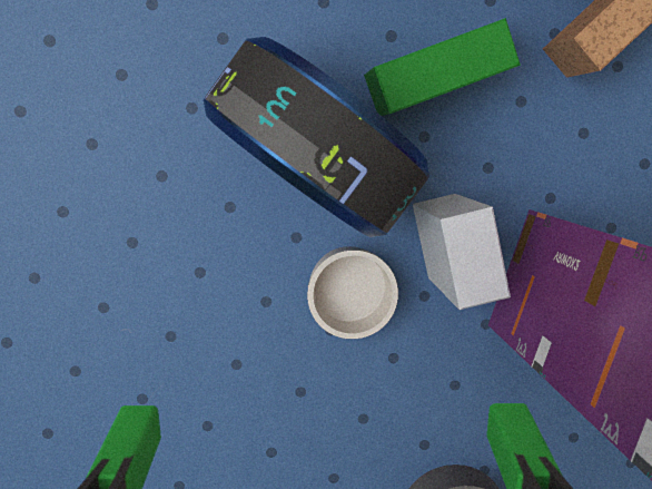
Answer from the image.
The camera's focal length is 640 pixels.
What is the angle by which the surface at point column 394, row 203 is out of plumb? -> 37°
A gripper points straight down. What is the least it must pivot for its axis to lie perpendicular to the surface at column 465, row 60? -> 0°
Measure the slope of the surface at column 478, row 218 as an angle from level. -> 1°
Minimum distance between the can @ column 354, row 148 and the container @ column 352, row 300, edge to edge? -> 0.5 in
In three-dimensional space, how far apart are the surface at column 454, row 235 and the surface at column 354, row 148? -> 2.3 in
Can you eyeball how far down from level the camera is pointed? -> 80°
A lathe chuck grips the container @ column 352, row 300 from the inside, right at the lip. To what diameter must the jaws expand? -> 1.4 in
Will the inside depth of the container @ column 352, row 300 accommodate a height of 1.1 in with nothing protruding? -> No
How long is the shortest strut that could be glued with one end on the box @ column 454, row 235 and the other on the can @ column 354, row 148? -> 0.4 in
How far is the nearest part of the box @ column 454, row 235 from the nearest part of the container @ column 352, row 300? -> 0.7 in
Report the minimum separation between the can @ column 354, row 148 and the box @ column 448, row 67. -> 0.3 in
